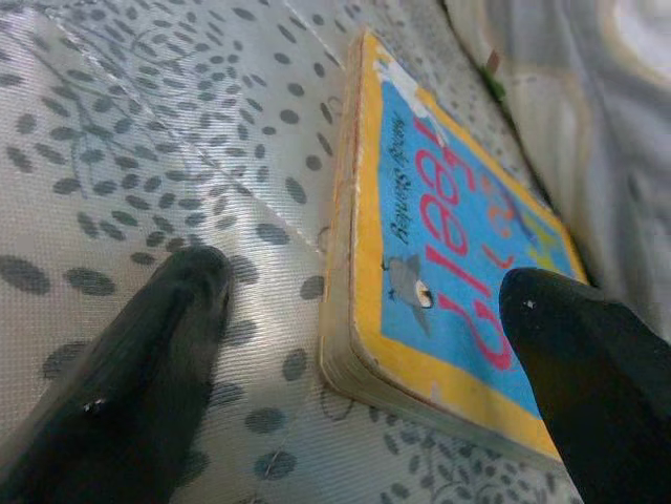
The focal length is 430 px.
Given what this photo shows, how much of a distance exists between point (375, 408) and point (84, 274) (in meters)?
0.076

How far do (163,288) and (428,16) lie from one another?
30.5cm

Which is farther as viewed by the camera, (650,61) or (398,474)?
(650,61)

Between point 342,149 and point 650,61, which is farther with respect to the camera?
point 650,61

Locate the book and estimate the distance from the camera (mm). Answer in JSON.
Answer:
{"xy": [451, 282], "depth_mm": 135}

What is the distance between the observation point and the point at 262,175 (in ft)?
0.399

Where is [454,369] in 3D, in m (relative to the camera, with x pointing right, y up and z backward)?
(0.031, -0.032, -0.115)

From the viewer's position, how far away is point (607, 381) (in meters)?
0.064

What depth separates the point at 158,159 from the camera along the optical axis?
11.0cm

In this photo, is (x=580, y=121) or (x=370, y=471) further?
(x=580, y=121)

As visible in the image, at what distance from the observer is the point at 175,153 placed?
0.372 feet

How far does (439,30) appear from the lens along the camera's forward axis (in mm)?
311

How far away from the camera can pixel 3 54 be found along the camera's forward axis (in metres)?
0.094

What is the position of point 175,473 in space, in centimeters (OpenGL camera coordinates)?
(-2.9, -3.9, -7.5)

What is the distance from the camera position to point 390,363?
97 millimetres

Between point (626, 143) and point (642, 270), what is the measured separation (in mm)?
74

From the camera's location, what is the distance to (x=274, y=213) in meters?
0.117

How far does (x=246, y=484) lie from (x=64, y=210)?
0.223ft
